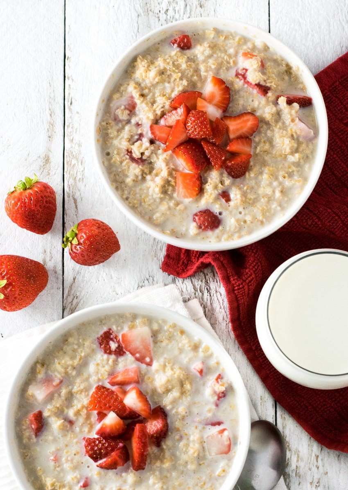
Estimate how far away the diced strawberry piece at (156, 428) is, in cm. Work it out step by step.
Endpoints: (152, 409), (161, 443)
Real size ≈ 2.3 cm
Size in pixels = √((161 − 152)² + (443 − 409)²) = 35 px
Focal length ≈ 1110 px
Distance = focal length × real size ÷ size in pixels = 1110 × 2.3 ÷ 35 = 72.9 cm
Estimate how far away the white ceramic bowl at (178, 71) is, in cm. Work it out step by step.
Endpoints: (207, 17), (209, 252)
Real size ≈ 15.7 cm
Size in pixels = √((209 − 207)² + (252 − 17)²) = 235 px
Distance = focal length × real size ÷ size in pixels = 1110 × 15.7 ÷ 235 = 74.2 cm
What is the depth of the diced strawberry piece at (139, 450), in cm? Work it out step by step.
Endpoints: (139, 423), (139, 470)
Real size ≈ 3.0 cm
Size in pixels = 470 − 423 = 47 px
Distance = focal length × real size ÷ size in pixels = 1110 × 3.0 ÷ 47 = 70.9 cm
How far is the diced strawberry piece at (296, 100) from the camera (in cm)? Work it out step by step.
Endpoints: (276, 98), (312, 102)
Real size ≈ 2.4 cm
Size in pixels = √((312 − 276)² + (102 − 98)²) = 36 px
Distance = focal length × real size ÷ size in pixels = 1110 × 2.4 ÷ 36 = 74.0 cm
